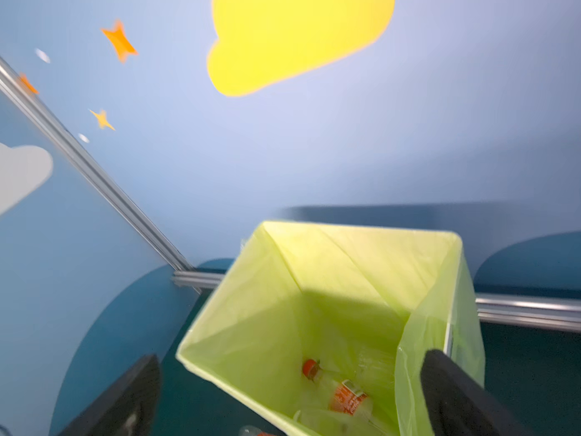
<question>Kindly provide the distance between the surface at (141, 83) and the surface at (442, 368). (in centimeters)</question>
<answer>52.7 centimeters</answer>
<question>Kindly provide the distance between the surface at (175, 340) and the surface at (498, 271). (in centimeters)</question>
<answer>79.9 centimeters</answer>
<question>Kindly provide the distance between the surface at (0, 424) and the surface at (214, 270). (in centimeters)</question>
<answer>51.0 centimeters</answer>
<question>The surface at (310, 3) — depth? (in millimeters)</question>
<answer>290 millimeters</answer>
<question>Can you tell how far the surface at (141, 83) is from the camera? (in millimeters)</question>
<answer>449 millimeters</answer>
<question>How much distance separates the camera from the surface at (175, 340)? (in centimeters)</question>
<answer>82.1 centimeters</answer>
